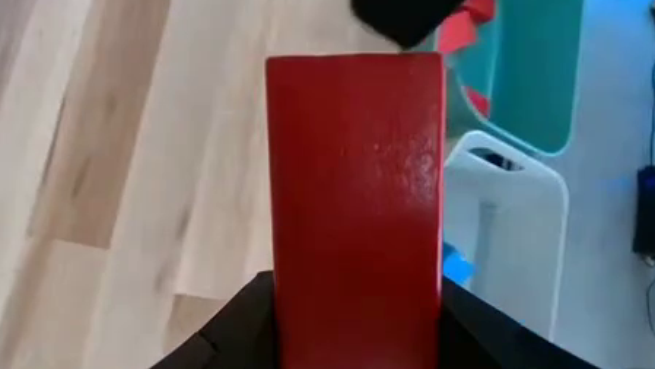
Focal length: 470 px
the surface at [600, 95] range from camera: 241.8 cm
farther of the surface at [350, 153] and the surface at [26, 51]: the surface at [26, 51]
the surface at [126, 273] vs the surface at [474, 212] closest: the surface at [126, 273]
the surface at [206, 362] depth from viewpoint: 6.4 cm
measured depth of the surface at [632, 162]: 256.5 cm
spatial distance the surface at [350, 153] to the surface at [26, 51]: 25.1 cm
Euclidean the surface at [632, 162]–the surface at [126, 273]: 286.5 cm
